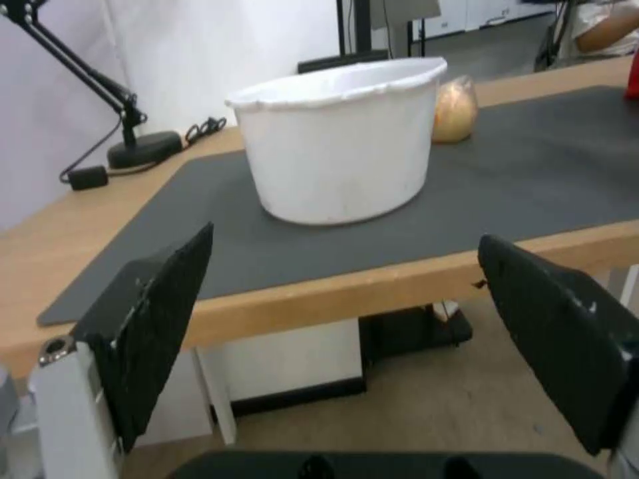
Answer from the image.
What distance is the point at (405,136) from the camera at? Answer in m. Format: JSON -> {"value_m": 0.282}
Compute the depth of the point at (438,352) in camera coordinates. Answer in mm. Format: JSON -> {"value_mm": 1241}
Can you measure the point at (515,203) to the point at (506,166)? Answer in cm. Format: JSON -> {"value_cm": 8.5}
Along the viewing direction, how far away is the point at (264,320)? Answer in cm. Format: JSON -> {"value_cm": 25.0}
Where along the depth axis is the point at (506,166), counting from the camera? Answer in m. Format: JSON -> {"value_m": 0.363}
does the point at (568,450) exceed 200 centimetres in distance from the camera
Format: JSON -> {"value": false}
